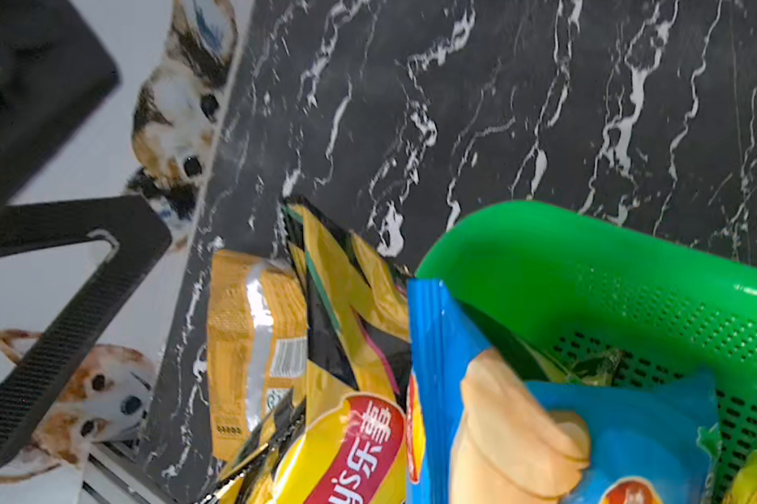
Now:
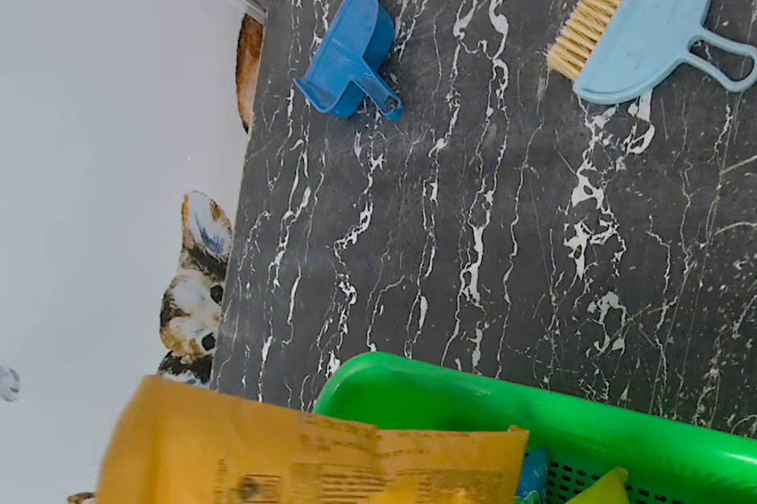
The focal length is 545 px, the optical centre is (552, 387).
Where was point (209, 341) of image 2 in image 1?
[193, 165]
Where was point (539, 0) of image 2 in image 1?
out of view
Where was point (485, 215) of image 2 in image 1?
[652, 55]
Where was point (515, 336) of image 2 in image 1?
[679, 223]
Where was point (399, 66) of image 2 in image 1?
out of view
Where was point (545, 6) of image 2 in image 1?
out of view
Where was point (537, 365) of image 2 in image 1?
hidden
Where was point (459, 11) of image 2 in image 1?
out of view
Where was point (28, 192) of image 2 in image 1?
out of view
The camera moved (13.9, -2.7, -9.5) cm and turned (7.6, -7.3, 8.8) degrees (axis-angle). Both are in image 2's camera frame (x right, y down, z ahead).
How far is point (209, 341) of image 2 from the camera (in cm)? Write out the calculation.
Same point in image 1: (193, 165)
Lens distortion: small, but non-square pixels can throw off triangulation
Depth ≈ 74.7 cm
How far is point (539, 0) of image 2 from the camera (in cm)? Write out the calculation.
Same point in image 1: out of view, so can't triangulate
Depth ≈ 44.6 cm
